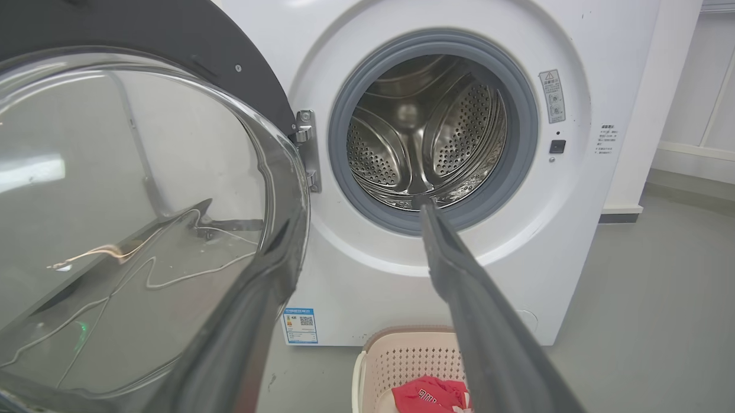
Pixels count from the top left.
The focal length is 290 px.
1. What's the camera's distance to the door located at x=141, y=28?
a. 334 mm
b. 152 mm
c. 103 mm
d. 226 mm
d. 226 mm
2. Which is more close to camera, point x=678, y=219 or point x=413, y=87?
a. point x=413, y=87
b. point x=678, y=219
a. point x=413, y=87
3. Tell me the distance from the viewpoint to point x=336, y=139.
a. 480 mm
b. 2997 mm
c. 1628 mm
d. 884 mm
a. 480 mm
